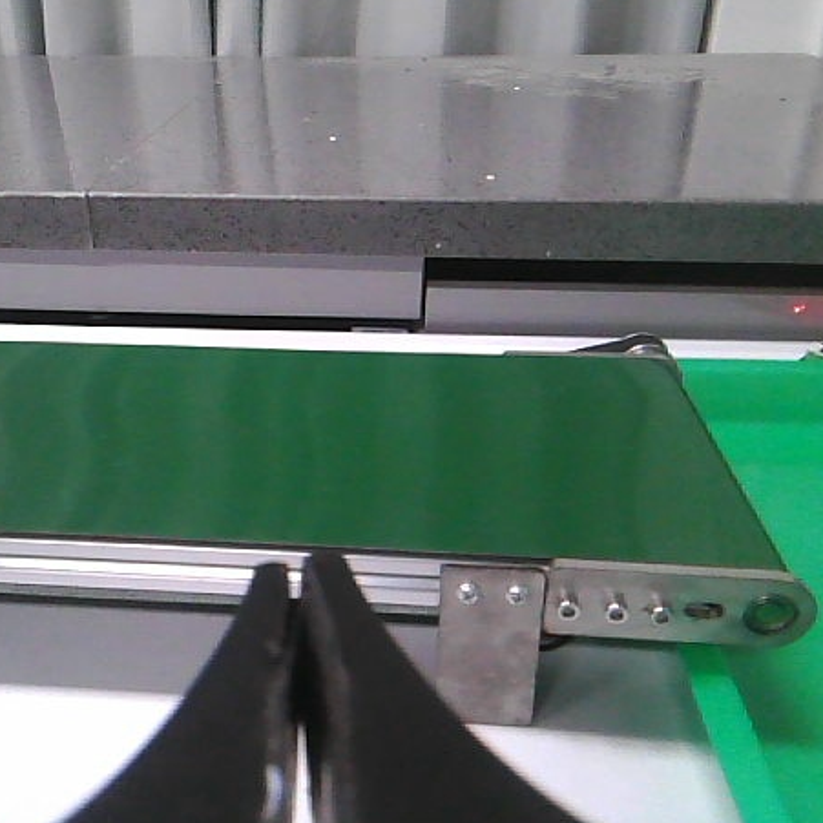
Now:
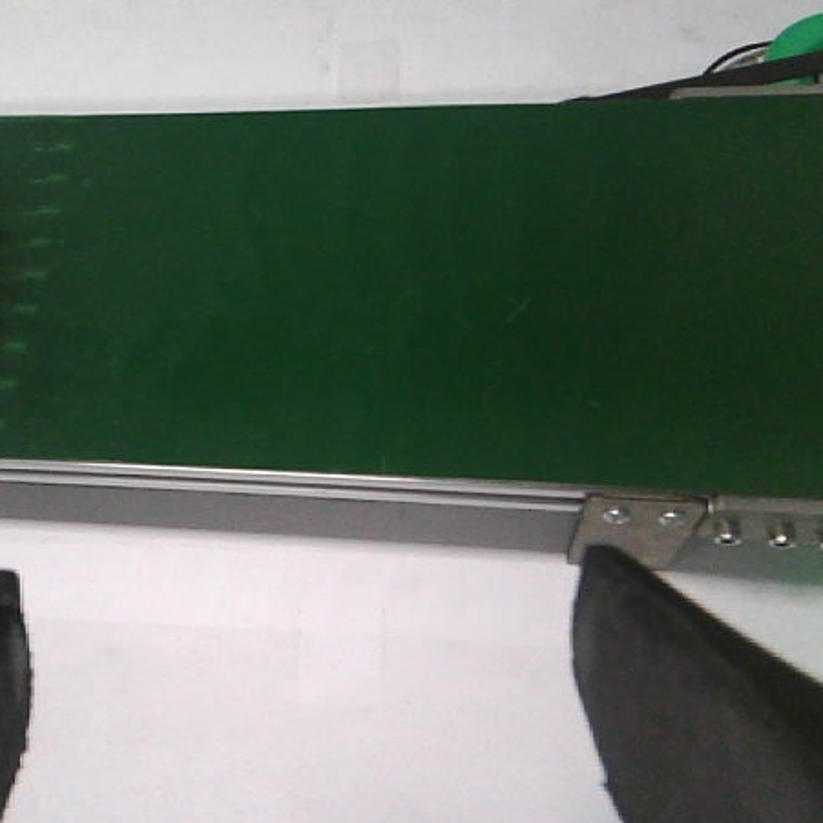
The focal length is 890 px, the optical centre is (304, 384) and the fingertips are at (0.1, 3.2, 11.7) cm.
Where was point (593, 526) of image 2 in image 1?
[449, 608]
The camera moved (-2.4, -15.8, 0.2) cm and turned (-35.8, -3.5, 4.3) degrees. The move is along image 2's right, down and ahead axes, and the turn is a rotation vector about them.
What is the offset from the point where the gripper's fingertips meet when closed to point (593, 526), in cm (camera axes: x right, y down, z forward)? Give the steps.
Match in image 1: (449, 608)
Lens distortion: small
Corrected for the turn = (449, 608) rotated by (35.8, 3.5, -4.3) degrees = (511, 15)
Parallax in y = 15 - 526 = -511 px
Pixels from centre = 15 - 384 = -369 px
Depth = (focal length × move down - pixels from centre × move ahead) / parallax = (890 × (-15.8) - (-369) × 0.2) / (-511) = (-14062 - (-73.8)) / (-511) = -13988.2 / (-511) = 27.4 cm
Right of the camera = (x - centre x) × depth / focal length = (593 - 304) × 27.4 / 890 = 8.9 cm
Down from the camera = (y - centre y) × depth / focal length = (526 - 384) × 27.4 / 890 = 4.4 cm
From the fingertips = (right, down, depth) - fingertips = (8.9, 4.4, 27.4) - (0.1, 3.2, 11.7) = (8.8, 1.2, 15.7) cm
Between the fingers? no
